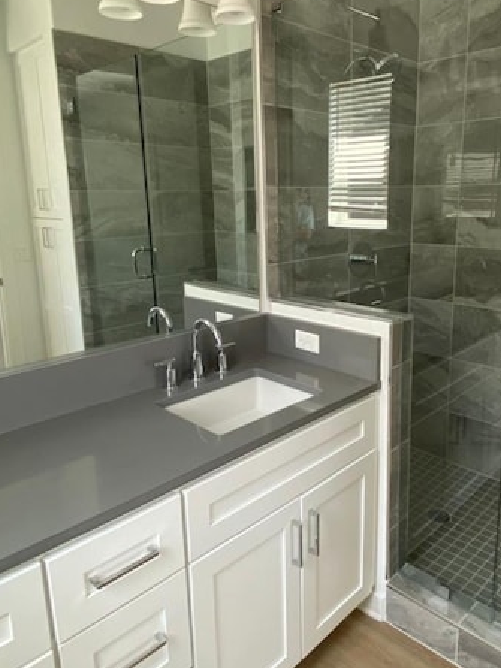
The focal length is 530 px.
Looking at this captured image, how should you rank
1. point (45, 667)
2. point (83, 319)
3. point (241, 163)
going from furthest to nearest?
point (241, 163) > point (83, 319) > point (45, 667)

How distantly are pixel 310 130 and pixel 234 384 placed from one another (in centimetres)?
113

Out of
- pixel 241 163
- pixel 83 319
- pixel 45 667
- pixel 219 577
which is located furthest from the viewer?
pixel 241 163

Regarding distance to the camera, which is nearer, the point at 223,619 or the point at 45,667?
the point at 45,667

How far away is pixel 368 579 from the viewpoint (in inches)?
75.3

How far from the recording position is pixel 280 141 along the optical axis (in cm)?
203

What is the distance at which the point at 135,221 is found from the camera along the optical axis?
69.0 inches

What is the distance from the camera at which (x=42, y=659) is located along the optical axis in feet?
3.55

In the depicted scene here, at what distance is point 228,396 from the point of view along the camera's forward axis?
73.2 inches

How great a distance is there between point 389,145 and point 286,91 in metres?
0.75

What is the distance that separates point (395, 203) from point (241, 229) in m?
1.02

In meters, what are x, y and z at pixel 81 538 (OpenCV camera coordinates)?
(-0.33, 0.40, 1.10)

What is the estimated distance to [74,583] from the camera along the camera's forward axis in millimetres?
1097

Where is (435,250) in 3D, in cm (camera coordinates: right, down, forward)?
(99, -45, 269)

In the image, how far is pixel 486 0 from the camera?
2244mm

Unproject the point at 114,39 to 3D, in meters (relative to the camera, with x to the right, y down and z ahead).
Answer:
(-0.41, -0.90, 1.59)

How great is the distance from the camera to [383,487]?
187cm

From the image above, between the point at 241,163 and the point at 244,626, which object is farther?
the point at 241,163

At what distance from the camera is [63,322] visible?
5.33 ft

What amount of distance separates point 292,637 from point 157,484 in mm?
799

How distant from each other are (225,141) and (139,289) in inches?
25.8

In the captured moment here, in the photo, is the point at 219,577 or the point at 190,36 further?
the point at 190,36

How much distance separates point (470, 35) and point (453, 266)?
3.67 ft
